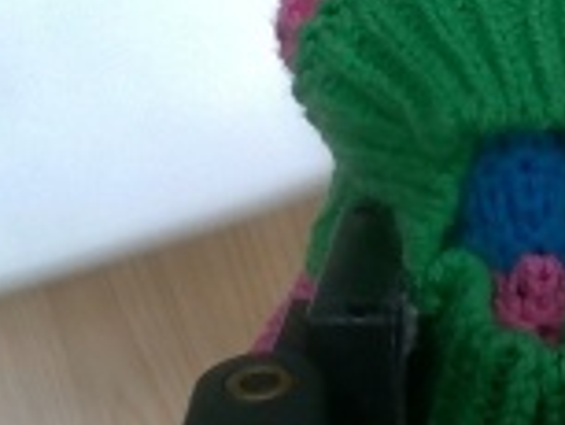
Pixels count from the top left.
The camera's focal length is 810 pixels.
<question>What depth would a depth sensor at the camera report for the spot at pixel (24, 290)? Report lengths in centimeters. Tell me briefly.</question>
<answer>Approximately 28.6 cm.</answer>
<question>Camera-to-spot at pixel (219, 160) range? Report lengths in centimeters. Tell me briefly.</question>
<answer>Approximately 29.8 cm.</answer>
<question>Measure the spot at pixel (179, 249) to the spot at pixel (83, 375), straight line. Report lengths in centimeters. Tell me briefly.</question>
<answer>5.2 cm or so.</answer>
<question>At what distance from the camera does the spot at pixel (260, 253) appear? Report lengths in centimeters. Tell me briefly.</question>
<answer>It's about 29.5 cm away.</answer>
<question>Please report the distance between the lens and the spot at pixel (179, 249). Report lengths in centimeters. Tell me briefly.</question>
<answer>Approximately 29.2 cm.</answer>
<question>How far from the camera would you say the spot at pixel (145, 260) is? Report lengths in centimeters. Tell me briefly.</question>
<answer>Maybe 29.1 cm.</answer>
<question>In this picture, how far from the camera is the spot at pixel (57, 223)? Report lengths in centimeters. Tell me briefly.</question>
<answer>29.0 cm or so.</answer>
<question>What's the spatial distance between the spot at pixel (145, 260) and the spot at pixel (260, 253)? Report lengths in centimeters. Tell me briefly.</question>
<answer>Roughly 3.9 cm in a straight line.</answer>
